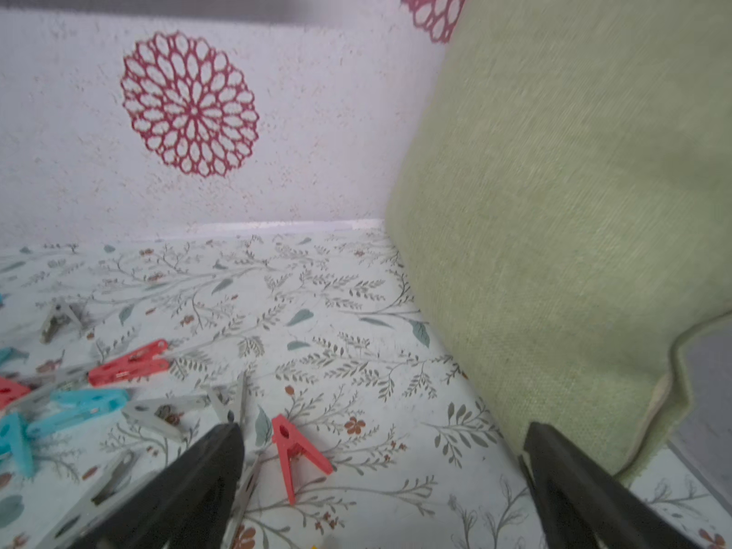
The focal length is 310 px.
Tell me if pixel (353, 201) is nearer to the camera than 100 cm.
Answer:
Yes
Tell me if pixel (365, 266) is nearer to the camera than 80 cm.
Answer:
Yes
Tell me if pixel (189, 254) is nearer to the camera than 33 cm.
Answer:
No
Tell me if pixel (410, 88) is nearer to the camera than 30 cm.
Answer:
No
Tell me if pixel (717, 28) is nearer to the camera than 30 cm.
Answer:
Yes
